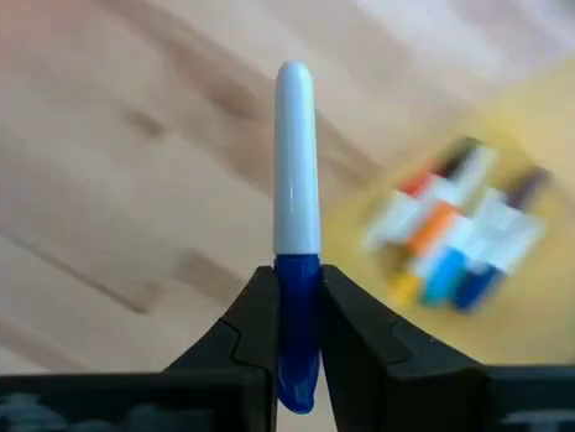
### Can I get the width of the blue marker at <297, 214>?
1.1 cm

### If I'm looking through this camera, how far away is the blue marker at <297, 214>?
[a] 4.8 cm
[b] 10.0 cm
b

